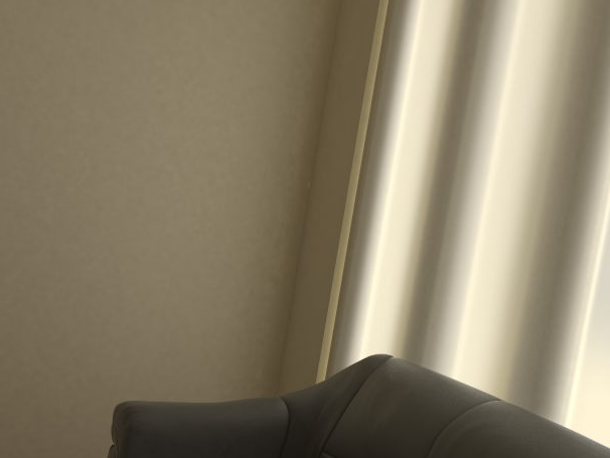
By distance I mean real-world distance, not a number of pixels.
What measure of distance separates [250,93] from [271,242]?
67cm

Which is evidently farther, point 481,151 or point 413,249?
point 413,249

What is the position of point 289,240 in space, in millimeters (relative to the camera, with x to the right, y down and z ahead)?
(-71, 49, 4022)

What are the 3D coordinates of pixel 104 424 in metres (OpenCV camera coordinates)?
(-0.85, 0.83, 3.77)

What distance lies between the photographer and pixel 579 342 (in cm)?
247

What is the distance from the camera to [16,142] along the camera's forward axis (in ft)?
11.3

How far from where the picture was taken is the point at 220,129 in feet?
12.5

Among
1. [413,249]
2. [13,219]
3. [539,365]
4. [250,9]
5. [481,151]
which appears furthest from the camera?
[250,9]

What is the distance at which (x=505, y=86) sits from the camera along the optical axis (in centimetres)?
285

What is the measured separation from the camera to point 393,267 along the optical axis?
332cm

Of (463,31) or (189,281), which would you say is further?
(189,281)

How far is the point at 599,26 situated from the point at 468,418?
1140 mm

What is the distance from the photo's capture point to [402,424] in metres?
2.48

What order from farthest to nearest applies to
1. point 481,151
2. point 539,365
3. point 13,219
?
1. point 13,219
2. point 481,151
3. point 539,365

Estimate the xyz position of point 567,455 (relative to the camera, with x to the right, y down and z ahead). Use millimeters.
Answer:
(595, 515, 2077)

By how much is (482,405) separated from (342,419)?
20.6 inches

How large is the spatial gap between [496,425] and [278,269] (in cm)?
187

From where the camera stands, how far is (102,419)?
3765mm

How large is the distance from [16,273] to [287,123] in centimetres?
132

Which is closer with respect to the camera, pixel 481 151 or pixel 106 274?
pixel 481 151

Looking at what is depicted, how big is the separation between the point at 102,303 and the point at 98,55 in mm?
1016

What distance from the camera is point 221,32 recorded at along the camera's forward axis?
3.73 m

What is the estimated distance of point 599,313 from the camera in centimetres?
242
